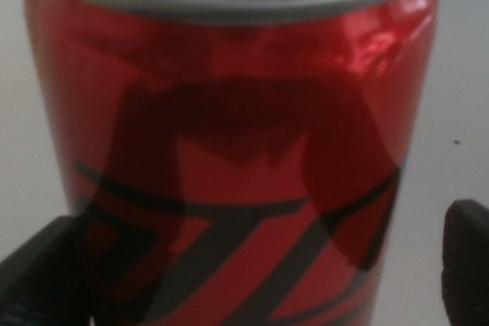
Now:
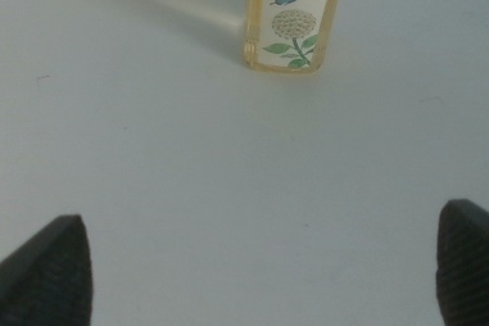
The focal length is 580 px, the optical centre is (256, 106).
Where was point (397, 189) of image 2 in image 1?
hidden
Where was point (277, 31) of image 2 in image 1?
out of view
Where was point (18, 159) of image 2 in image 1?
out of view
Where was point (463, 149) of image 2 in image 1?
hidden
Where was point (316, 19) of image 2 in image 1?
out of view
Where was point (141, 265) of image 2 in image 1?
out of view
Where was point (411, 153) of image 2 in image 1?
hidden
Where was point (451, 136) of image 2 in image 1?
hidden
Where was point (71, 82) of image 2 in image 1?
out of view
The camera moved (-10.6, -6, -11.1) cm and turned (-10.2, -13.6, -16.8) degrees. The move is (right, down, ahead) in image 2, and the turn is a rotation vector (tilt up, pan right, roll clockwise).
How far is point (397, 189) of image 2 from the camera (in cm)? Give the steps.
Same point in image 1: hidden, so can't triangulate
Depth ≈ 35.1 cm
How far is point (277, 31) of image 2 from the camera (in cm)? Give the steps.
Same point in image 1: out of view, so can't triangulate
Depth ≈ 37.5 cm
